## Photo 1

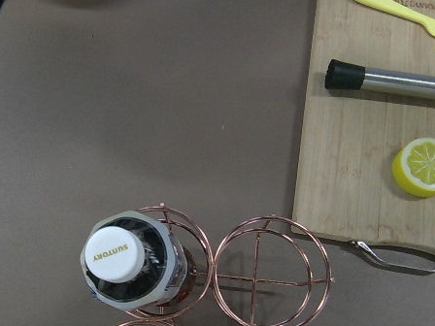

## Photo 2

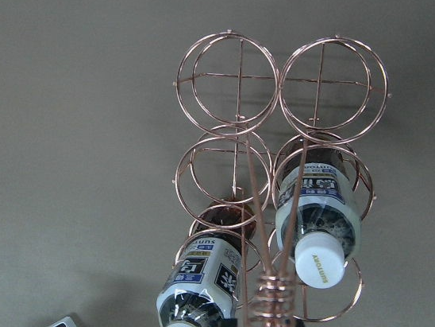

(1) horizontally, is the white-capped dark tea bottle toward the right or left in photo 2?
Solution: Right
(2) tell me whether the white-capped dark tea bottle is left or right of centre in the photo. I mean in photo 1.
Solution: Left
